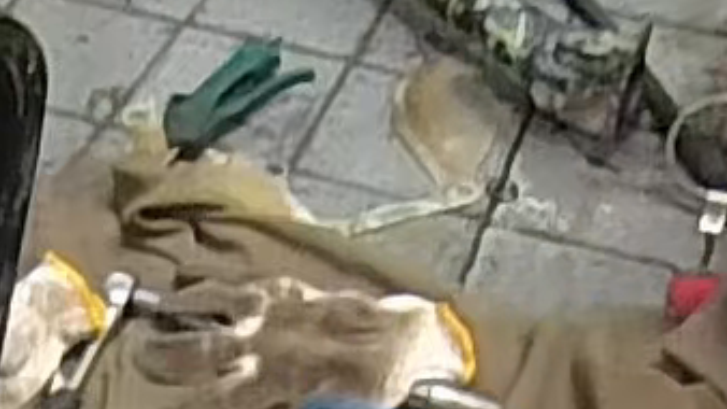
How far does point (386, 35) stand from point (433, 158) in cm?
14.8

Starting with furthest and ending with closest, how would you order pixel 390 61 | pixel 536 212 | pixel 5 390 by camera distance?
1. pixel 390 61
2. pixel 536 212
3. pixel 5 390

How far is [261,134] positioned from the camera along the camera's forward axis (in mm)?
1034

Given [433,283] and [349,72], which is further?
[349,72]

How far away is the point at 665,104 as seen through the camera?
3.516 feet

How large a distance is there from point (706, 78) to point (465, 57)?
0.616ft

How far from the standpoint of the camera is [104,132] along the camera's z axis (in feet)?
3.397

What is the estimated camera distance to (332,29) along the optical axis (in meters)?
1.131

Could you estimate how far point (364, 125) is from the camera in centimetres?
105.1

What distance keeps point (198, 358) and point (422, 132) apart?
283 mm

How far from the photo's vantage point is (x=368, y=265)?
91.5cm

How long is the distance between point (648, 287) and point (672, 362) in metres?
0.083

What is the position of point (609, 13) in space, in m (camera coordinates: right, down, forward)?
(0.196, -0.152, 1.136)

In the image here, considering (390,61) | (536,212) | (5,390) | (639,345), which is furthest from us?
(390,61)

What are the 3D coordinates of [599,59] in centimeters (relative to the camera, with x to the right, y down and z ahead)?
(16.8, -10.4, 101.5)

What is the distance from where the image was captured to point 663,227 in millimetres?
997

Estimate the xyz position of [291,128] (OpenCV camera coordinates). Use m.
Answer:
(-0.054, -0.058, 1.041)

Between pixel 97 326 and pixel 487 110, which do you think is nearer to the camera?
pixel 97 326

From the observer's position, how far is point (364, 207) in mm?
989

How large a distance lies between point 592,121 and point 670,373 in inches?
8.94

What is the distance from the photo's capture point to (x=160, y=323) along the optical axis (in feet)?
2.855

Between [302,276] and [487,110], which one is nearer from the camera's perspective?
[302,276]

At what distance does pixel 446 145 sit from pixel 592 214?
0.118 metres
